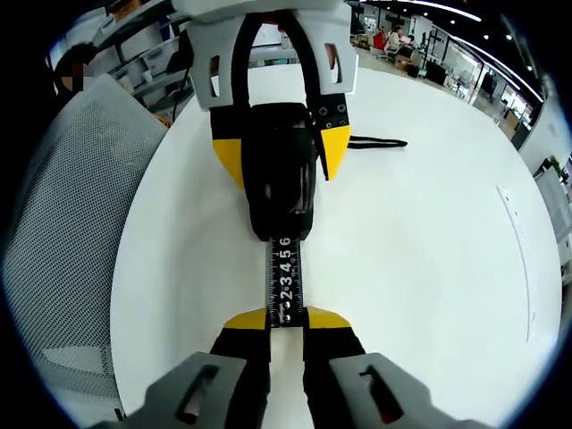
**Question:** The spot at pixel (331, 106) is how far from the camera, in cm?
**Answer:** 9.9 cm, roughly.

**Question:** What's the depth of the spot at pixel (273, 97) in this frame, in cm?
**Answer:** Roughly 26.8 cm.

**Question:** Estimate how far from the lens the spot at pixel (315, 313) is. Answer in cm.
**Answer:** The spot at pixel (315, 313) sits about 9.3 cm away.

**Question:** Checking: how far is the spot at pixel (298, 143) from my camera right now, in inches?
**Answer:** About 3.7 in.

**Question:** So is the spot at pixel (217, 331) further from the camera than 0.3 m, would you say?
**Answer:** No

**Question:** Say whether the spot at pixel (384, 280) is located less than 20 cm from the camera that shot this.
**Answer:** Yes

